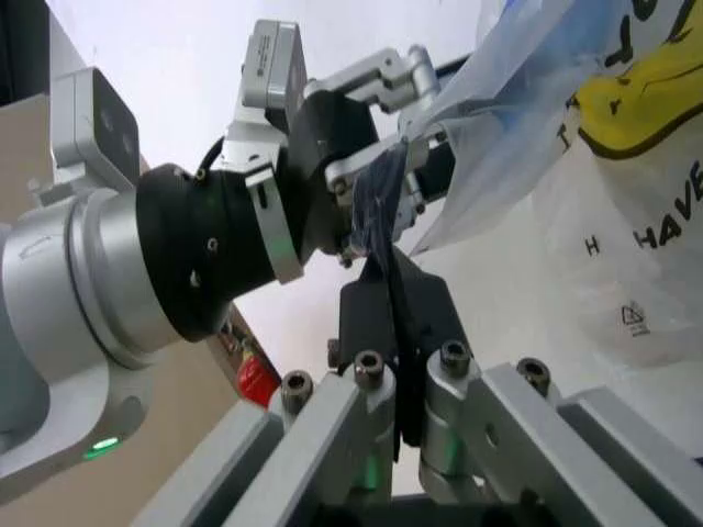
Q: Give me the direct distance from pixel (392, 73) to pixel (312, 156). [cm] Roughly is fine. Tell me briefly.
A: Measured in 3D, the distance from pixel (392, 73) to pixel (312, 156) is 5 centimetres.
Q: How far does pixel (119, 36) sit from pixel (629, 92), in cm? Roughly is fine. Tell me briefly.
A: The estimated distance from pixel (119, 36) to pixel (629, 92) is 82 centimetres.
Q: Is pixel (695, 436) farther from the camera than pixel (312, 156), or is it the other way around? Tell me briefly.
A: Of pixel (695, 436) and pixel (312, 156), the camera is farther from pixel (695, 436).
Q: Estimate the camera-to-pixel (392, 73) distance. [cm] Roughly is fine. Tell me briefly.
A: Relative to the camera, pixel (392, 73) sits at a depth of 16 centimetres.
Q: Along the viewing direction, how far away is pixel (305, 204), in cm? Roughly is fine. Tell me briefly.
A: Looking through the camera, pixel (305, 204) is about 16 centimetres away.
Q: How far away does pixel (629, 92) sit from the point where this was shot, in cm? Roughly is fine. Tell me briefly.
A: Along the camera's viewing axis, pixel (629, 92) is 30 centimetres out.
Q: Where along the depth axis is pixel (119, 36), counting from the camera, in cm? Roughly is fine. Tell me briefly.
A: In camera coordinates, pixel (119, 36) has a depth of 69 centimetres.
